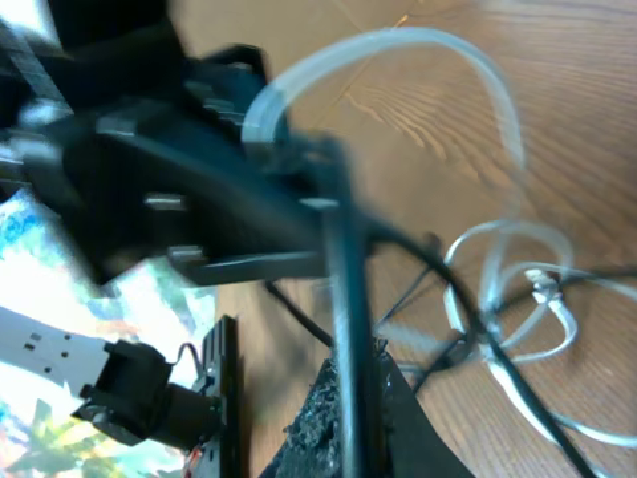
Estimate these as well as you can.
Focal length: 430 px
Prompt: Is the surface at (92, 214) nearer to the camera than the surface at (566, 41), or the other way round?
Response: The surface at (92, 214).

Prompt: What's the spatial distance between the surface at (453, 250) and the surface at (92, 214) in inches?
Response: 12.3in.

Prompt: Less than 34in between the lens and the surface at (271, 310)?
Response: Yes.

